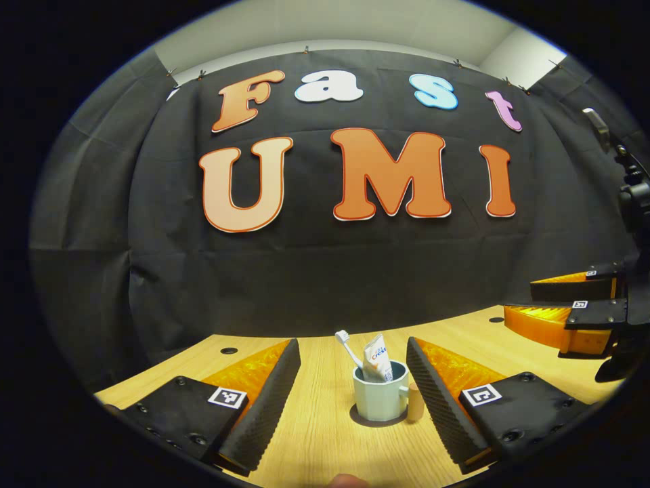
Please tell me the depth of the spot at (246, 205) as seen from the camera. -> 650 millimetres
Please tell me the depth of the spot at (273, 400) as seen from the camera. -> 75 millimetres
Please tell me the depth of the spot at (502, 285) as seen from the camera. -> 658 millimetres
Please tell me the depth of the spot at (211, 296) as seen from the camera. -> 682 millimetres
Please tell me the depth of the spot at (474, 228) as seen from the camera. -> 650 millimetres
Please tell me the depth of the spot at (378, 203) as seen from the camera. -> 646 millimetres
